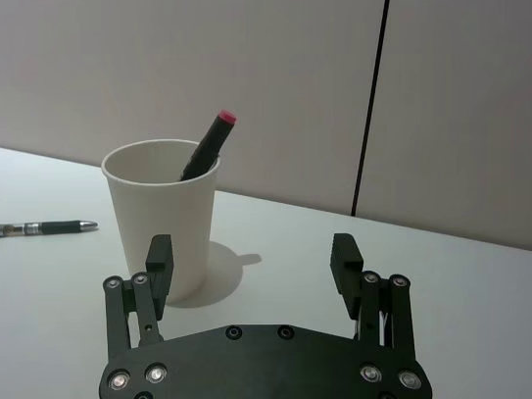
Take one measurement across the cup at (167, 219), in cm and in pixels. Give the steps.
Real span ~ 7.0 cm
Edge pixels: (115, 213), (210, 225)
Span in pixels = sqrt((210 - 115)**2 + (225 - 213)**2) = 96 px
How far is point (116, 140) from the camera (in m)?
0.526
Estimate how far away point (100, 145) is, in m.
0.539
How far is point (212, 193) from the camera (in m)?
0.285
